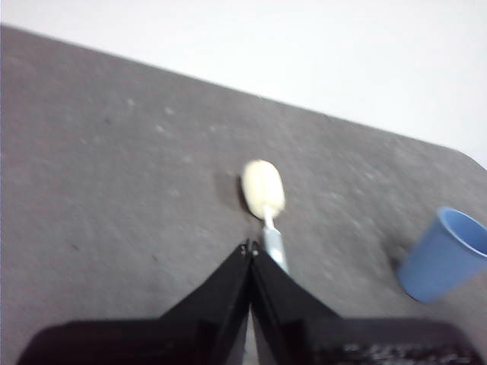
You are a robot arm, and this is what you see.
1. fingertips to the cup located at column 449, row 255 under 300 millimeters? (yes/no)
no
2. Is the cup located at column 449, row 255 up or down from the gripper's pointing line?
down
